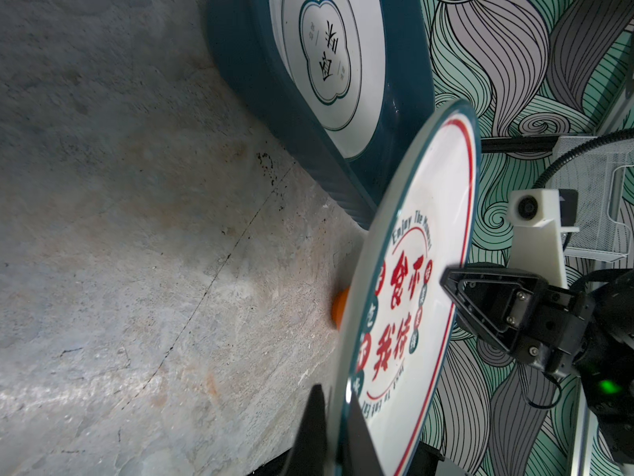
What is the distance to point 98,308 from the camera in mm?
157

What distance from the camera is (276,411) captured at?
0.302 meters

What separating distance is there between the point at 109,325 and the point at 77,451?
6.8 centimetres

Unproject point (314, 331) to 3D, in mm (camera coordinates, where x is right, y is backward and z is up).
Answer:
(-2, -348, -115)

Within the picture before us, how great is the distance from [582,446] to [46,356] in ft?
3.020

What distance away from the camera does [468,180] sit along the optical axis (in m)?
0.161

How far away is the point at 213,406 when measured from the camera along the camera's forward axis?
0.755 ft

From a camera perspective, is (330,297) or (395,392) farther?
(330,297)

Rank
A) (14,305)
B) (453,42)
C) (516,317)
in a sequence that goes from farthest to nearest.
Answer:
(453,42), (516,317), (14,305)

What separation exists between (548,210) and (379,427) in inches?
8.58

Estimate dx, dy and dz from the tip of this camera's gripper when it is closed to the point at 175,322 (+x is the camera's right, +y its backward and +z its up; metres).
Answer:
(-0.105, -0.102, -0.003)

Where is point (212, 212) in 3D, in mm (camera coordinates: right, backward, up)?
(-80, -210, 18)

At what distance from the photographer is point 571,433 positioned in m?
0.585

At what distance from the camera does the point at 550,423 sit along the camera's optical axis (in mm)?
607

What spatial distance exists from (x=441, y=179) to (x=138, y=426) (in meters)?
0.239

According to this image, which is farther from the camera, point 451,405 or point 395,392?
point 451,405

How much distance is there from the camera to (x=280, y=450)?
316mm

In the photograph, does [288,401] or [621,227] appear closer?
[288,401]

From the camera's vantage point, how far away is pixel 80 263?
14.9cm

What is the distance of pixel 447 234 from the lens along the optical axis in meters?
0.177

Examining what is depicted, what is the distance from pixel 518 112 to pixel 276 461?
35.14 inches

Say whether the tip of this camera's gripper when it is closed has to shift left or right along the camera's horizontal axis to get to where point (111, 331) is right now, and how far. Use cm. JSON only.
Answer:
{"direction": "left", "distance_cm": 12.6}

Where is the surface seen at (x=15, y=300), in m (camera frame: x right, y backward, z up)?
(-0.142, -0.131, -0.027)

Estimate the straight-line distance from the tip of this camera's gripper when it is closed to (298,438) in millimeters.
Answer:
26

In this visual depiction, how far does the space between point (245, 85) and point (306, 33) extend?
0.304 feet

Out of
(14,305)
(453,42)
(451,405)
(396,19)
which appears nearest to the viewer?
(14,305)

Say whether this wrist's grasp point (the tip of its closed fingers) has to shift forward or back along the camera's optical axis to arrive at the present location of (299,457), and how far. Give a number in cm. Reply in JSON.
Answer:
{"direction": "back", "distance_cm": 3.1}
